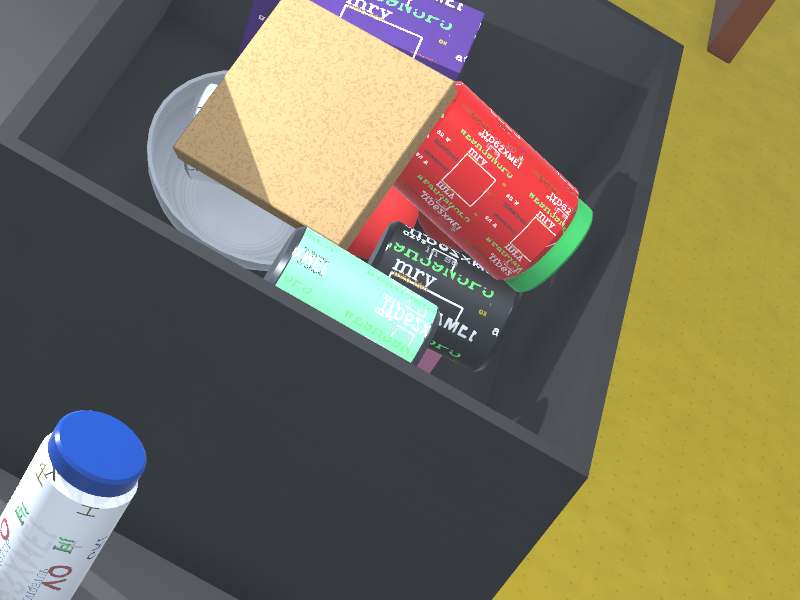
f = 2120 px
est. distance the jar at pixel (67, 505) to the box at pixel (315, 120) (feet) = 1.1
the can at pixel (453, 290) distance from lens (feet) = 5.0
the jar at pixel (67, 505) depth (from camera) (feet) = 3.9
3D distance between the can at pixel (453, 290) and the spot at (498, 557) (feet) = 1.0
